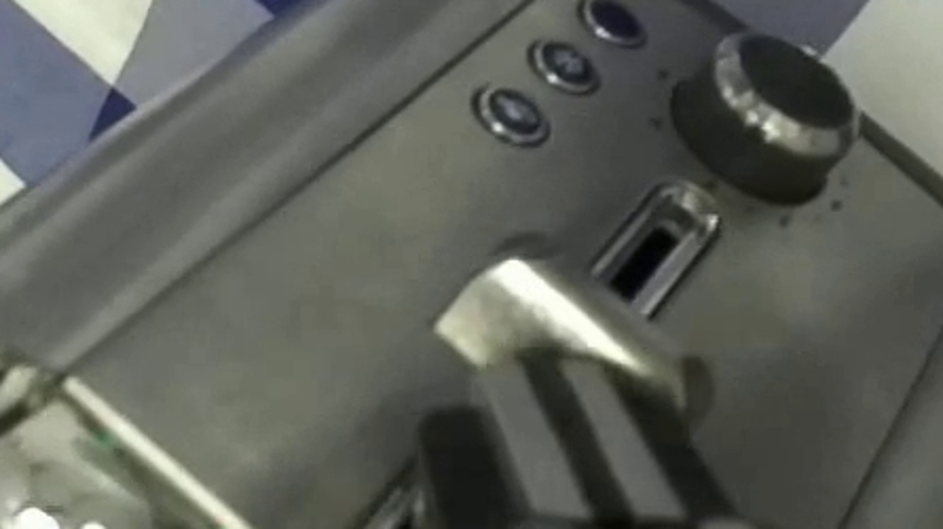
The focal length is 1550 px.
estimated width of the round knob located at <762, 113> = 2.4 centimeters
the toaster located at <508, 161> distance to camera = 22.1 centimeters
